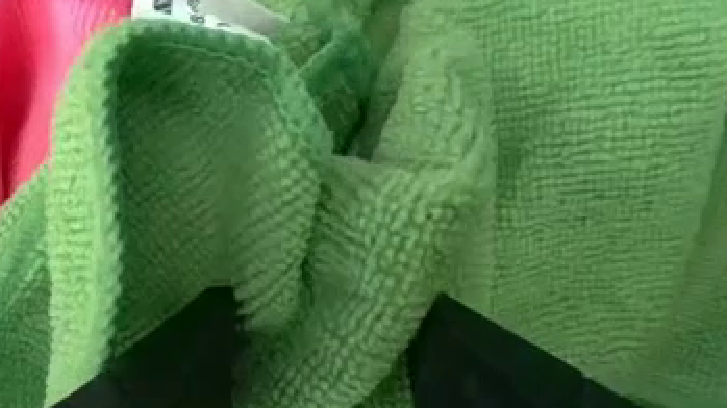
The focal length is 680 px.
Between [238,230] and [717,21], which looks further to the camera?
[717,21]

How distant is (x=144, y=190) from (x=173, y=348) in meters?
0.02

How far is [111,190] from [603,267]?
8.5 centimetres

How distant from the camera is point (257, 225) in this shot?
3.74 inches

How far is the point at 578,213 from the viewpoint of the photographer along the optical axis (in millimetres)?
121

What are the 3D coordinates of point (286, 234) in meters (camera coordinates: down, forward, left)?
(0.004, 0.095, 0.011)

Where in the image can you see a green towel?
[457, 227]

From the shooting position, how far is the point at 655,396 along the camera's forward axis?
14.1 centimetres

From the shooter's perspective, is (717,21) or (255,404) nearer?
(255,404)

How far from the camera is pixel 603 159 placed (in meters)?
0.12

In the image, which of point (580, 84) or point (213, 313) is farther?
point (580, 84)

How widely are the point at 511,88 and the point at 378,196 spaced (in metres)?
0.04

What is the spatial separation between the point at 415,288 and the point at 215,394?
3.2 centimetres

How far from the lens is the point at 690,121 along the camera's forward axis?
0.392ft

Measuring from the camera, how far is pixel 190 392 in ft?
0.23

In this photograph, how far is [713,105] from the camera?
0.12 meters

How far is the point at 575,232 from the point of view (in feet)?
0.40

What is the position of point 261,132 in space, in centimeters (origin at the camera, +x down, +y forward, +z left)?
(-1.0, 9.2, 1.4)
